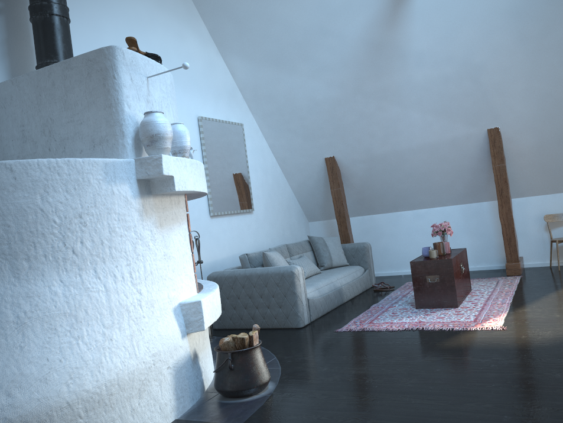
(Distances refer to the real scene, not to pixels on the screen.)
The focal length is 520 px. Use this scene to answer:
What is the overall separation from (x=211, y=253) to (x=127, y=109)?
3.11 metres

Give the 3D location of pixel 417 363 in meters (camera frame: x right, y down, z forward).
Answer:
(0.94, 1.05, 3.62)

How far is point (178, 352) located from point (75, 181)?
1.23 meters

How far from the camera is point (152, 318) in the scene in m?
3.14

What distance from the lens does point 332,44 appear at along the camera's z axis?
627 cm

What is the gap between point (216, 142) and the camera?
21.2 ft

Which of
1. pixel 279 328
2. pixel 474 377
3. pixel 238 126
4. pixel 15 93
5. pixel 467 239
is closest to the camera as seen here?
pixel 474 377

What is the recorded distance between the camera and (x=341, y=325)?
510cm

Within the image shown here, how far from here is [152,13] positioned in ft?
18.7

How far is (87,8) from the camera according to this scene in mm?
4895

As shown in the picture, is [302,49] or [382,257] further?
[382,257]

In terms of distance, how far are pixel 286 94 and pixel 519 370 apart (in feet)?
15.5

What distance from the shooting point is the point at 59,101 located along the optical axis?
3.43 m

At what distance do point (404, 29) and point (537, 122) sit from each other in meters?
1.98

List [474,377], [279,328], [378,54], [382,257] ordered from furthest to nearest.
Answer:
[382,257], [378,54], [279,328], [474,377]

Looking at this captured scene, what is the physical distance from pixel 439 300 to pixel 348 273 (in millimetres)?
1536

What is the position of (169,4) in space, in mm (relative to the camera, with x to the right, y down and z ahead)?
(-1282, -2362, 5986)

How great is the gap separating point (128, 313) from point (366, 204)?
5.46 metres

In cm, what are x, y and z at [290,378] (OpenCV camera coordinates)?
(6, 116, 365)

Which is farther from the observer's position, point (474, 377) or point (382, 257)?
point (382, 257)

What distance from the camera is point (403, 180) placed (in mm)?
7427

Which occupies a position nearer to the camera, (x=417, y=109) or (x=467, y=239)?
(x=417, y=109)

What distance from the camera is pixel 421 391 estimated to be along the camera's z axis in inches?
122
